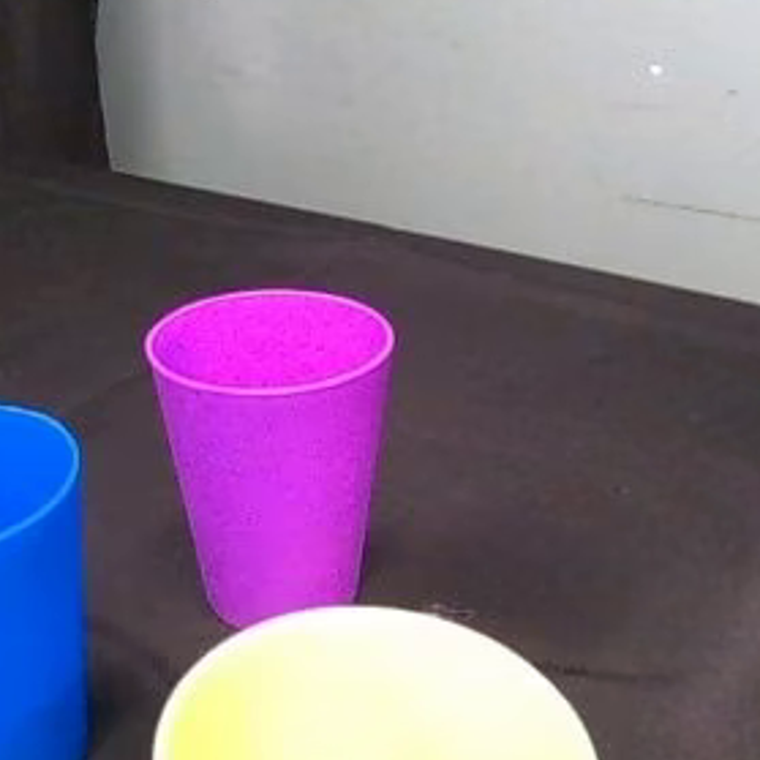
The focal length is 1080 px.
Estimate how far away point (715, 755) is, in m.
0.258
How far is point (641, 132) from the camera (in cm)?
74.1
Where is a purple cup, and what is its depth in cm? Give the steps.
Position in the image: (273, 415)
Endpoints: (177, 472), (380, 427)
Size in the image = sqrt((380 - 177)**2 + (472 - 427)**2) = 208 px
Real size ~ 5.3 cm
Distance = focal length * real size / size in the image = 1080 * 5.3 / 208 = 27.5 cm
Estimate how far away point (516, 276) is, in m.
0.521
